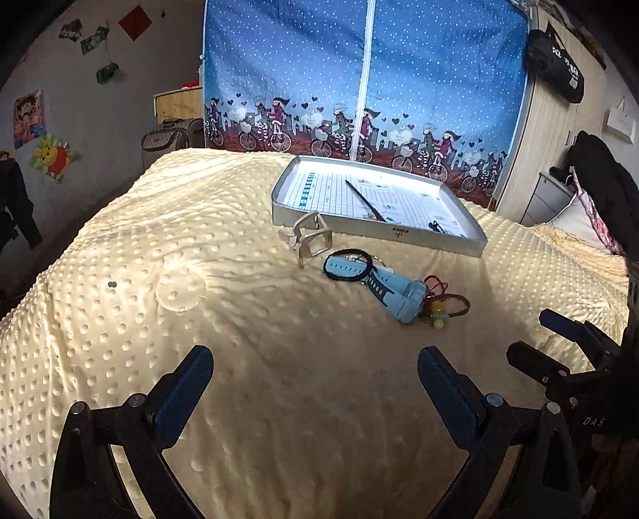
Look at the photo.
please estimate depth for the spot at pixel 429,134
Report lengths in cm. 83.6
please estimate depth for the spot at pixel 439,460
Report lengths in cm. 11.4
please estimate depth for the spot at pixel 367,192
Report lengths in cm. 45.9
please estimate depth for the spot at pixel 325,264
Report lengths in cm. 27.6
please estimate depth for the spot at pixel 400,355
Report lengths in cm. 20.9
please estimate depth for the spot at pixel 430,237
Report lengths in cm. 33.4
